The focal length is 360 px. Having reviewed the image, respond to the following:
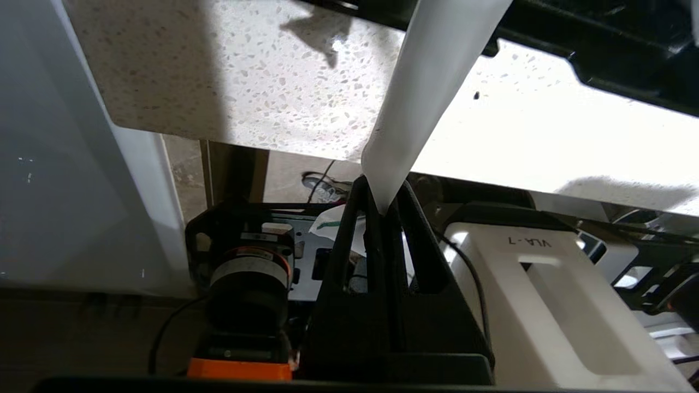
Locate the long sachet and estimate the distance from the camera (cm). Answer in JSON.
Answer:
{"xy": [431, 88], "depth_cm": 9.6}

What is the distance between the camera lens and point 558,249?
446mm

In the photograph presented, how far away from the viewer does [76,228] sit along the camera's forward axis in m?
0.857

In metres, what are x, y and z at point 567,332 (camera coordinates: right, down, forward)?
(0.248, 0.147, 0.398)

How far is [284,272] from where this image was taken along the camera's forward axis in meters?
0.409

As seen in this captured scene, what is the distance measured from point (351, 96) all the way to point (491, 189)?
0.380m

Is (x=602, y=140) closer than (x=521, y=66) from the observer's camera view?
No

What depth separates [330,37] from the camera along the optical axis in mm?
188

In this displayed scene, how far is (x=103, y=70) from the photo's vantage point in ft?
0.666

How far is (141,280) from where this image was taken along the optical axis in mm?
1109

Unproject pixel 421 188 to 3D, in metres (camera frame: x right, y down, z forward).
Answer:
(0.113, -0.021, 0.546)

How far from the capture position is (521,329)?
1.122ft

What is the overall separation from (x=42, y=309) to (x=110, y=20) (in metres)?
1.497

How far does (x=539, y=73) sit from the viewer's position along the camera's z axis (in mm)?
208

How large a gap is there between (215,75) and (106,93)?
7.1 cm

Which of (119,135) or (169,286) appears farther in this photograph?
(169,286)

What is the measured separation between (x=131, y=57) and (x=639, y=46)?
267mm

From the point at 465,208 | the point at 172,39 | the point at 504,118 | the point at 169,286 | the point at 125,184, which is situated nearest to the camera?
the point at 172,39
